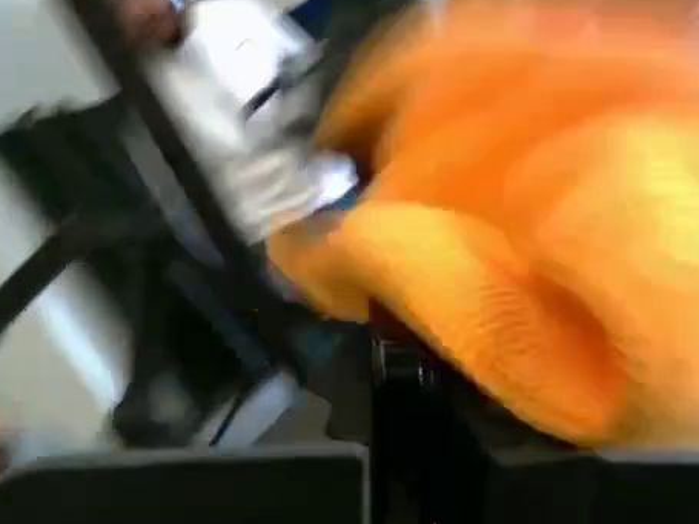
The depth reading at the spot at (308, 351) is fifty-one centimetres.
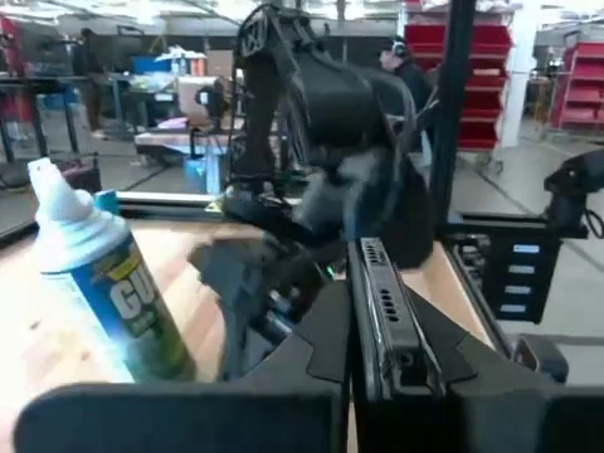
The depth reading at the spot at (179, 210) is eighty-two centimetres.
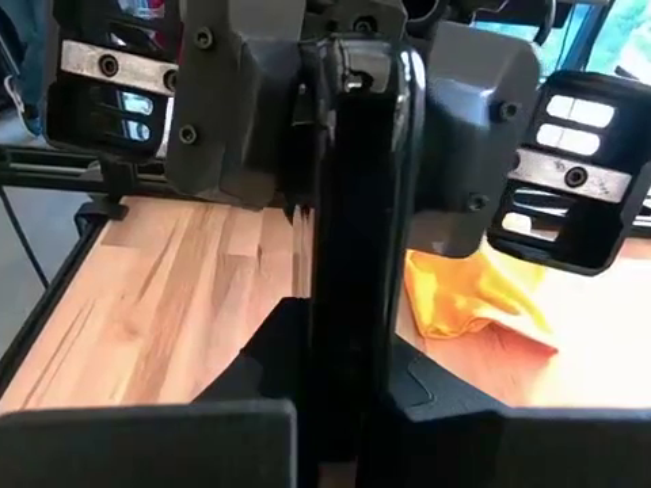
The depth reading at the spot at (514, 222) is fourteen centimetres.
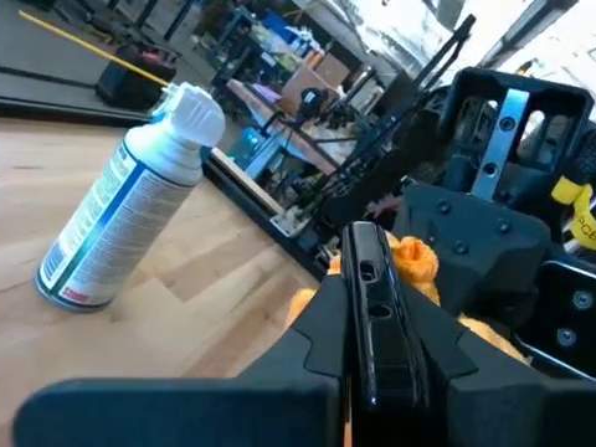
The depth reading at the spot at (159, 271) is forty-eight centimetres.
